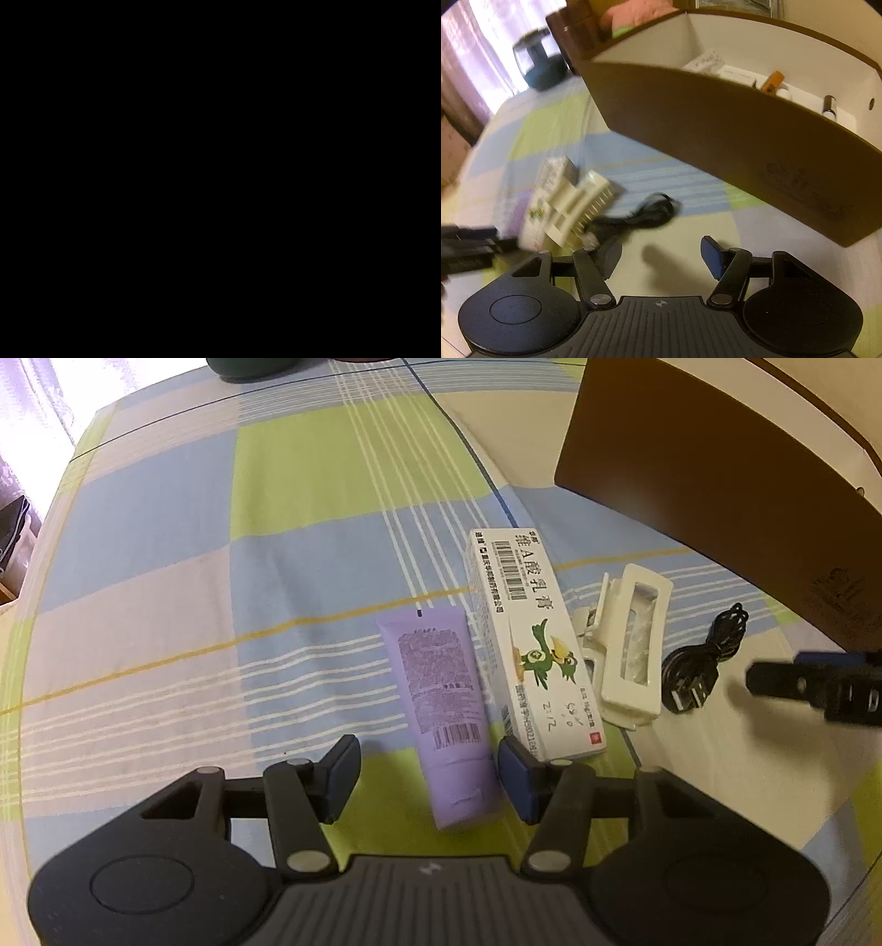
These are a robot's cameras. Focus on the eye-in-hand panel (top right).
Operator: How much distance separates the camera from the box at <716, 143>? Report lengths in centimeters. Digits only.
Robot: 16.5
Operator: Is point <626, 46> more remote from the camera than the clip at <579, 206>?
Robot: yes
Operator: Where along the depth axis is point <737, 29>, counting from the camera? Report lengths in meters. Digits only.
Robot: 0.242
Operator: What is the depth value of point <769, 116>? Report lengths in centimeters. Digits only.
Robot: 10.8
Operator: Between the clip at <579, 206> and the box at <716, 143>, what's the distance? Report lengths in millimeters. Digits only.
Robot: 143
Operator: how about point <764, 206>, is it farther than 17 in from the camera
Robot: no
